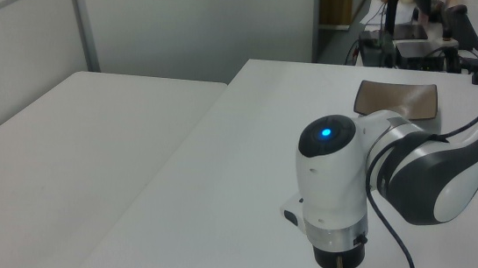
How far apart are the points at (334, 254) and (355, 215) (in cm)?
7.9
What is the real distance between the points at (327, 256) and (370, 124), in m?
0.20
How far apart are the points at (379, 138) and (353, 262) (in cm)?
19.0
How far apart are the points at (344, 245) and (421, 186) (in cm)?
15.0
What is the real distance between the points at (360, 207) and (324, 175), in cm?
9.0
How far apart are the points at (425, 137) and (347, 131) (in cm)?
10.0
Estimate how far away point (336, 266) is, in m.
0.77
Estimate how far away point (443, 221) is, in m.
0.63
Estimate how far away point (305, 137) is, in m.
0.66
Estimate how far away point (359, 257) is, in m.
0.77
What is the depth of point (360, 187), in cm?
67.1
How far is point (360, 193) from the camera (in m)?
0.68
